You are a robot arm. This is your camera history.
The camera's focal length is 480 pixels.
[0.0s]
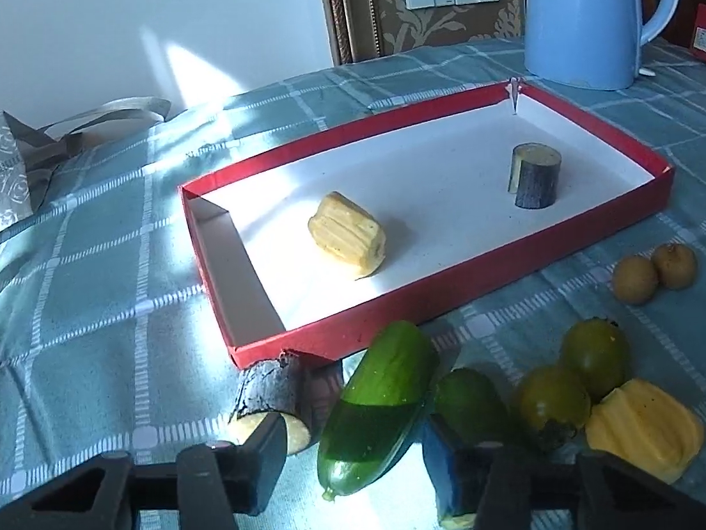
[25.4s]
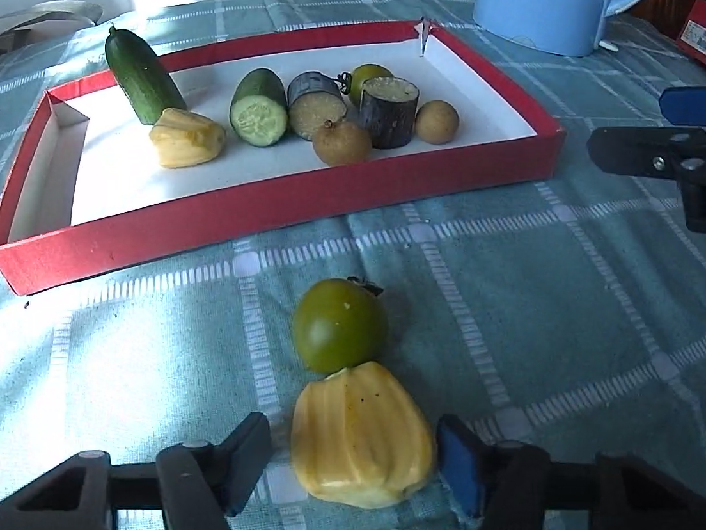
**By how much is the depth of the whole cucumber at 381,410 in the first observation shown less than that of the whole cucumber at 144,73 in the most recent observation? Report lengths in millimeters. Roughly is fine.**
71

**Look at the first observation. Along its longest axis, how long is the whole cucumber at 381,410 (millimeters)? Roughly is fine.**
79

